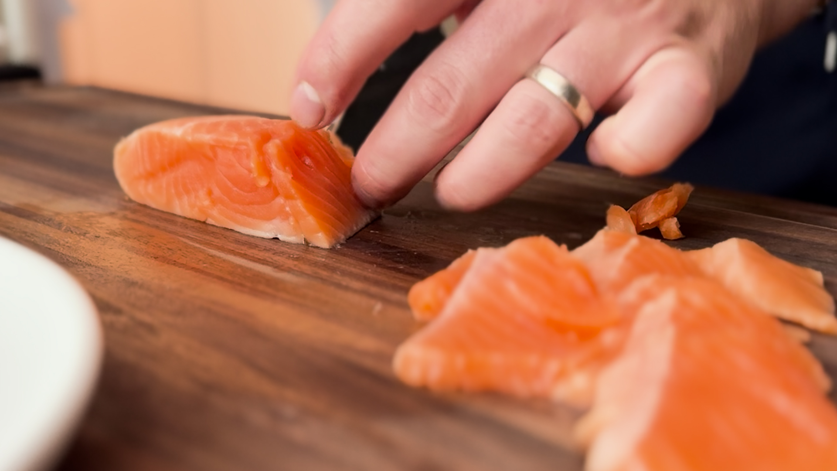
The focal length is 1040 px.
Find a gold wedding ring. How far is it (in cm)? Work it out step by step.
Position in the image: (563, 92)
Opposite edges: (533, 66), (592, 119)
Size in the image = sqrt((592 - 533)^2 + (119 - 66)^2) = 79 px
True size: about 2.2 cm
Depth = focal length * true size / size in the image = 1040 * 2.2 / 79 = 29.0 cm
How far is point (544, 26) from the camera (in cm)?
29.0
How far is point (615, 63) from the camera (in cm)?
29.2
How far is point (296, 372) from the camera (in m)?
0.25
